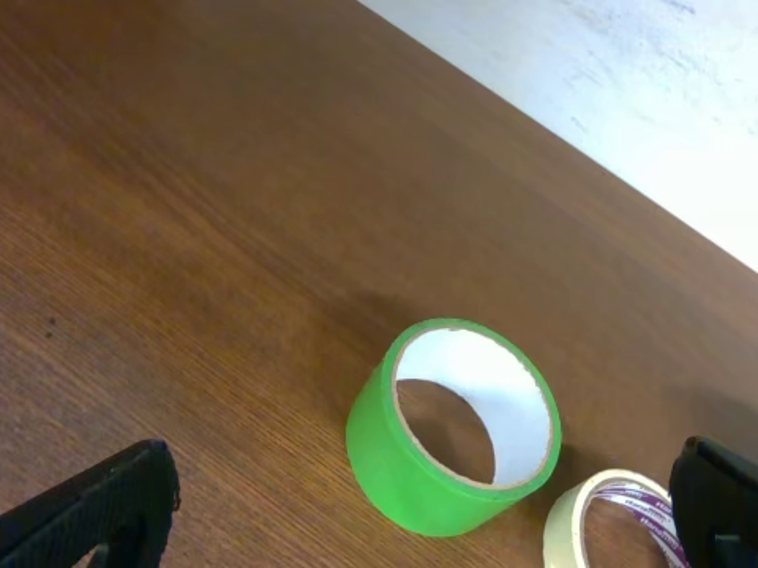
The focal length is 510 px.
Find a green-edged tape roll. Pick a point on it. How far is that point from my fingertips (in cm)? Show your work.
Where the fingertips would meet: at (428, 466), depth ≈ 9.5 cm
Green-edged tape roll: at (447, 352), depth ≈ 26.2 cm
Ahead = object depth − fingertip depth = 26.2 − 9.5 = 16.7 cm
Right of the fingertips ≈ 0.8 cm
Down from the fingertips ≈ 0.1 cm
Straight-line distance = √(ahead² + right² + down²) = √(16.7² + 0.8² + 0.1²) = 16.7 cm
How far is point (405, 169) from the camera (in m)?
0.413
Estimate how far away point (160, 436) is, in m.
0.206
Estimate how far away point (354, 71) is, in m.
0.486
